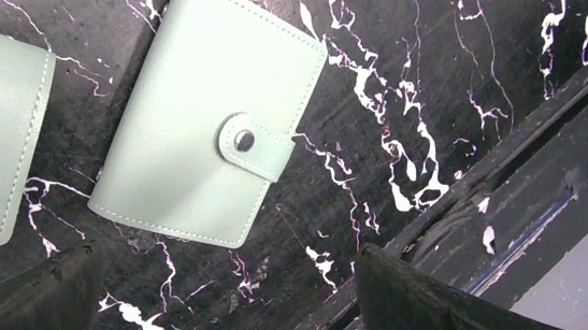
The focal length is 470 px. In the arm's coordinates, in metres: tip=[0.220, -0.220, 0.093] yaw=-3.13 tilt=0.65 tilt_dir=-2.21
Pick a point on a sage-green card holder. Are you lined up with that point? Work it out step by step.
Sage-green card holder: at (203, 141)
Where the gripper would land if lowered straight down: (170, 188)
Error right in the picture ≈ 0.015 m
Error up in the picture ≈ 0.019 m
Picture right, in the arm's axes = (cos(yaw), sin(yaw)) = (cos(-3.13), sin(-3.13)) = (-1.000, -0.012)
Picture up, in the arm's axes = (-sin(yaw), cos(yaw)) = (0.012, -1.000)
Move = error right * picture right + error up * picture up = 0.015 * (-1.000, -0.012) + 0.019 * (0.012, -1.000) = (-0.015, -0.019) m
Goal = tip + move = (0.220, -0.220) + (-0.015, -0.019) = (0.205, -0.239) m
Distance to move = sqrt((-0.015)^2 + (-0.019)^2) = 0.024 m
Lined up (within 0.02 m)? 0.024 >= 0.02, so no
